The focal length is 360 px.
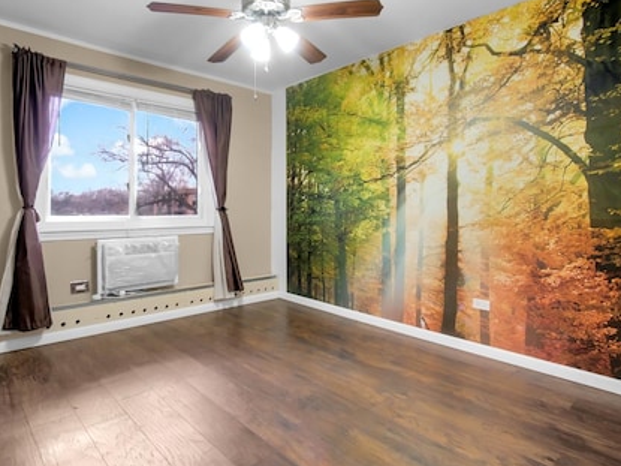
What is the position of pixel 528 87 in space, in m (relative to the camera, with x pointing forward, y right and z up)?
(2.65, 1.49, 1.02)

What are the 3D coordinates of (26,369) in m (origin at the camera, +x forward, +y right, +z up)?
(2.37, -1.98, -0.94)

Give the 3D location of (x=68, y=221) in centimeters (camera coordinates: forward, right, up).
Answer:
(294, -211, 11)

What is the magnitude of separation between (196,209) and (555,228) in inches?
124

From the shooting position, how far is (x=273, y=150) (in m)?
4.49

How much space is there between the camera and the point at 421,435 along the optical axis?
1911 mm

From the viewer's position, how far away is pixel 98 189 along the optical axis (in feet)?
10.3

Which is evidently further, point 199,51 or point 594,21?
point 199,51

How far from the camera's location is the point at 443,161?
3112 mm

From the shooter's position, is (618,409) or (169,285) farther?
(169,285)

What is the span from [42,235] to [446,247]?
11.0ft

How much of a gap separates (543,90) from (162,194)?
3.30m

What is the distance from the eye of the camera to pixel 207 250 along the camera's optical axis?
3912mm

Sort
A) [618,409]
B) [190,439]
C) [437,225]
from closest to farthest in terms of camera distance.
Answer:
[190,439] < [618,409] < [437,225]

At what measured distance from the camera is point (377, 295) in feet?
11.9

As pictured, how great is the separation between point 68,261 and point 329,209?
101 inches

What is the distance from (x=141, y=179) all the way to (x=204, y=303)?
1.46 m

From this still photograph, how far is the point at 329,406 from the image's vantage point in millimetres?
2119

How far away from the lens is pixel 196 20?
8.60 feet

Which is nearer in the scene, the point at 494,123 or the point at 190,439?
the point at 190,439

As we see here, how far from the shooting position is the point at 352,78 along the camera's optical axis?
368cm

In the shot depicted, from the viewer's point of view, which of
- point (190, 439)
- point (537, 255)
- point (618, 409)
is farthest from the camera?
point (537, 255)

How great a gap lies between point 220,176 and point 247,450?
2.83 meters
